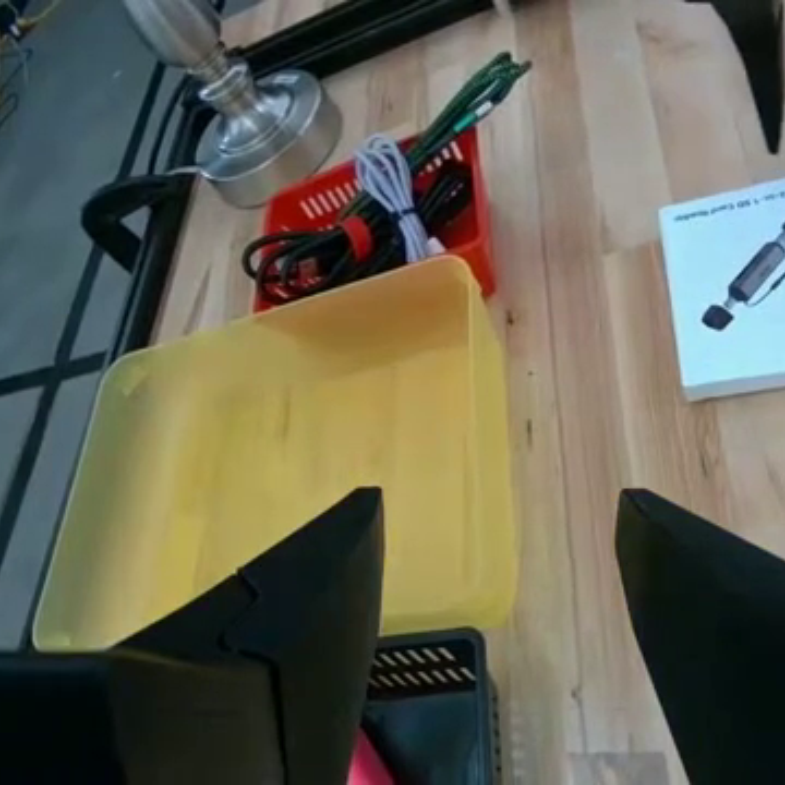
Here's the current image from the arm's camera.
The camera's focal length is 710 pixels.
Q1. How far ahead along the tool axis is the green stick seen at 469,99 from the TCP?
(A) 0.136 metres
(B) 0.549 metres
(C) 0.216 metres
(D) 0.344 metres
A1. D

Q2. Measure how far the green stick seen at 469,99 sits above or below the gripper's centerline in the wrist view.
(A) 0.080 metres up
(B) 0.080 metres down
A2. A

Q3. Estimate the left/right move needed to align the gripper with the red basket seen at 371,208.
(A) 0.055 metres to the right
(B) 0.055 metres to the left
A3. B

Q4. Along the gripper's pointing direction, how far is the fingertip plane from the red basket seen at 371,208?
(A) 0.701 metres
(B) 0.366 metres
(C) 0.191 metres
A4. B

Q5. Which way in the onboard image, up or down, gets the tool pointing at the red basket seen at 371,208?
(A) down
(B) up
A5. B

